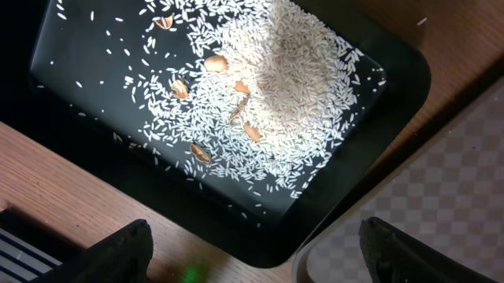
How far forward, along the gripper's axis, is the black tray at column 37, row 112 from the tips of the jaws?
11.9 centimeters.
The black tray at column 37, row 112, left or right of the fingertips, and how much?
Left 17.1 centimeters.
